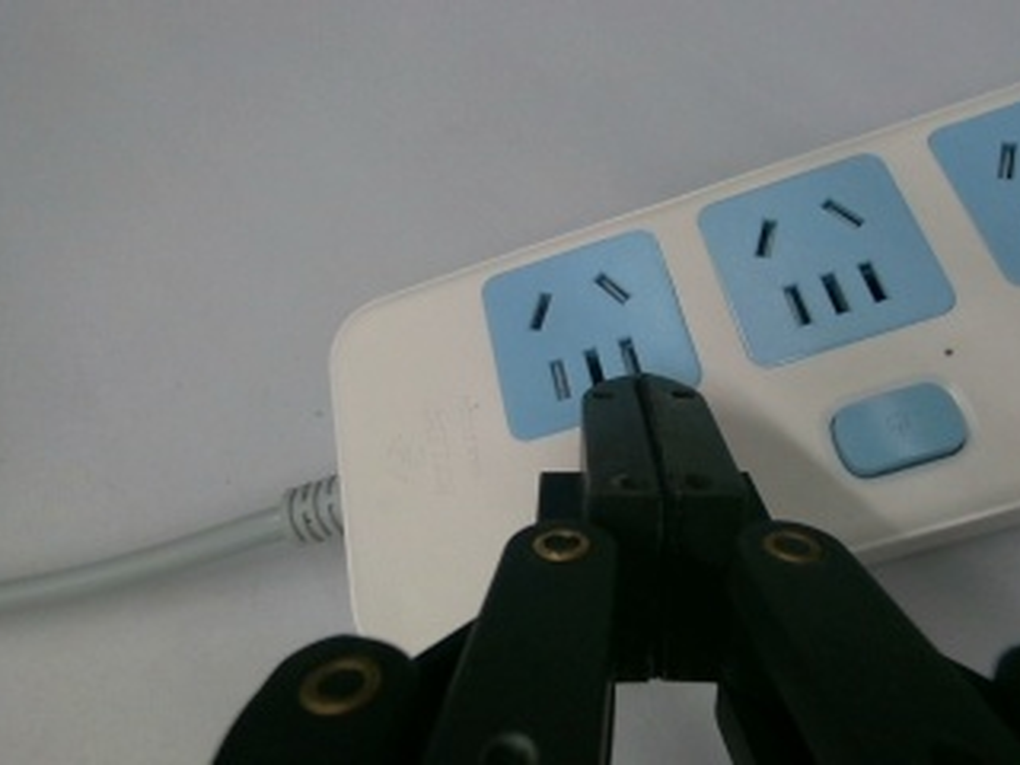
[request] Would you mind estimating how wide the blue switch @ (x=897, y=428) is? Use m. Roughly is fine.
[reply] Roughly 0.01 metres.
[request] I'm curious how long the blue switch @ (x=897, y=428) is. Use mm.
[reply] Roughly 18 millimetres.
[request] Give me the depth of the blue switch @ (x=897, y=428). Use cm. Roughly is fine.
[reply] Roughly 10 centimetres.
